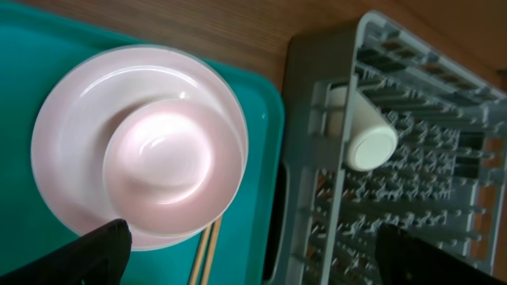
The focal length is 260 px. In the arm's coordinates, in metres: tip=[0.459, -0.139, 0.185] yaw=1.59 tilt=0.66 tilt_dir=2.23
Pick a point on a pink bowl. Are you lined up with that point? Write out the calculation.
Pink bowl: pixel (175, 161)
Spot straight below the gripper: (155, 164)
Offset right in the picture ~ 0.019 m
Offset up in the picture ~ 0.002 m
Picture right, in the arm's axes = (cos(yaw), sin(yaw)) = (cos(1.59), sin(1.59)) = (-0.019, 1.000)
Picture up, in the arm's axes = (-sin(yaw), cos(yaw)) = (-1.000, -0.019)
Move = offset right * picture right + offset up * picture up = 0.019 * (-0.019, 1.000) + 0.002 * (-1.000, -0.019) = (-0.002, 0.019) m
Target = tip + move = (0.459, -0.139) + (-0.002, 0.019) = (0.457, -0.120) m
Length of the move = sqrt((-0.002)**2 + 0.019**2) = 0.019 m
Lined up (within 0.02 m)? 0.019 < 0.02, so yes
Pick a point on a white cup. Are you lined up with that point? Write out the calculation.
White cup: pixel (374, 135)
Spot straight below the gripper: (155, 164)
Offset right in the picture ~ 0.188 m
Offset up in the picture ~ 0.029 m
Picture right, in the arm's axes = (cos(yaw), sin(yaw)) = (cos(1.59), sin(1.59)) = (-0.019, 1.000)
Picture up, in the arm's axes = (-sin(yaw), cos(yaw)) = (-1.000, -0.019)
Move = offset right * picture right + offset up * picture up = 0.188 * (-0.019, 1.000) + 0.029 * (-1.000, -0.019) = (-0.033, 0.187) m
Target = tip + move = (0.459, -0.139) + (-0.033, 0.187) = (0.426, 0.048) m
Length of the move = sqrt((-0.033)**2 + 0.187**2) = 0.190 m
Lined up (within 0.02 m)? 0.190 >= 0.02, so no
